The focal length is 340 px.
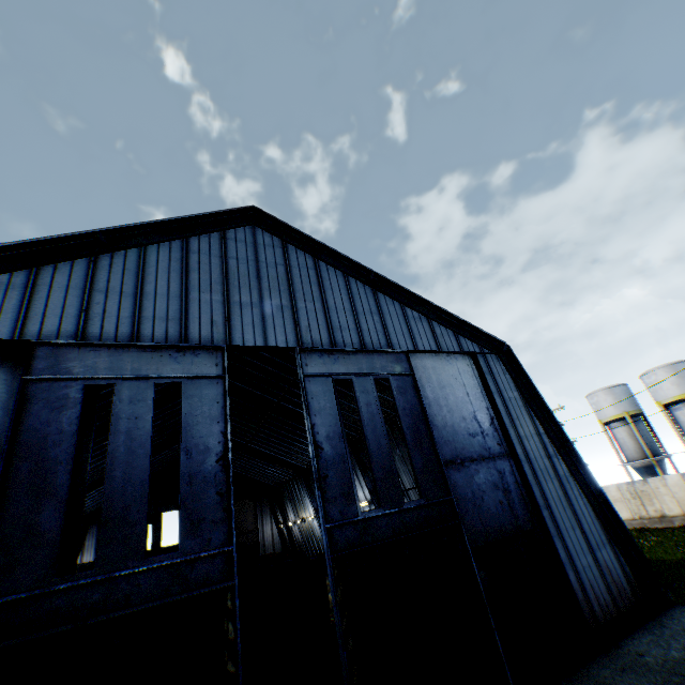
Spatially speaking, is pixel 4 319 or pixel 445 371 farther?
pixel 445 371

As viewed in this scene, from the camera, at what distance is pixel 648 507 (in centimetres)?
2881

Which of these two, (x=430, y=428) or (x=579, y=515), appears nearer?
(x=430, y=428)

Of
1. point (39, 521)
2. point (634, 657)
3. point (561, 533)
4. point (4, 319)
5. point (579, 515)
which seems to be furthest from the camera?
point (579, 515)

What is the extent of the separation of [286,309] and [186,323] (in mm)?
3394

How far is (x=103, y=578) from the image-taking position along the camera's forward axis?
7.01 meters

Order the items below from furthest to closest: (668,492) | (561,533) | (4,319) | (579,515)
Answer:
(668,492) → (579,515) → (561,533) → (4,319)

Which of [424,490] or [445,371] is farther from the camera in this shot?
[445,371]

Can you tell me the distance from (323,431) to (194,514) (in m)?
4.03

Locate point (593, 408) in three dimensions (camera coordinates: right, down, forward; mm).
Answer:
(28007, 7345, 38219)

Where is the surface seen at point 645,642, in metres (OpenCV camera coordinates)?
(9.36, 9.27, 10.57)

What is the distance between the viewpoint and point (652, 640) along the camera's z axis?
34.8 feet

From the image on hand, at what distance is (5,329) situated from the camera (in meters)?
8.59

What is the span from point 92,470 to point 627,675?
1343 inches

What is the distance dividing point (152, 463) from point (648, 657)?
42129 mm

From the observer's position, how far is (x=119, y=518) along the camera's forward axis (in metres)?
7.58

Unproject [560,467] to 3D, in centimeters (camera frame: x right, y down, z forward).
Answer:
(908, 520, 1428)

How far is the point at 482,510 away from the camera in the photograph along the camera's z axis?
11688 mm

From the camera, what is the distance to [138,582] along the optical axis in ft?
23.6

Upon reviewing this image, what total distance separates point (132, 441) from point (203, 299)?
4870 mm

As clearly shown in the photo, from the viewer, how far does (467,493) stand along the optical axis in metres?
11.8

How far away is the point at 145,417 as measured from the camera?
8750mm

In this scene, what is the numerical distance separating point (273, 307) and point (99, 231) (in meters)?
5.73
